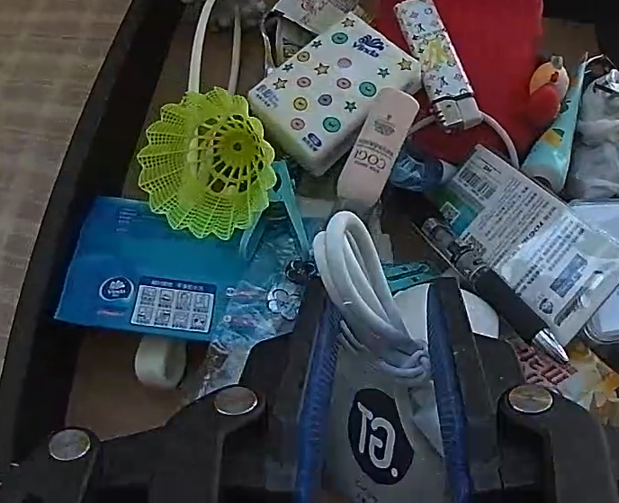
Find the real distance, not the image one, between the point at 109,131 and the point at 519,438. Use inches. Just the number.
9.7
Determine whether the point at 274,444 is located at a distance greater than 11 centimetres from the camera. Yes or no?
no
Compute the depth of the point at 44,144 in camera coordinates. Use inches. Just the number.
11.9
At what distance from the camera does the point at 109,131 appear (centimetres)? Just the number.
26.5
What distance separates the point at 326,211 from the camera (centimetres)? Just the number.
25.4
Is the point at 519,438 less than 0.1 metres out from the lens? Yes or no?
yes
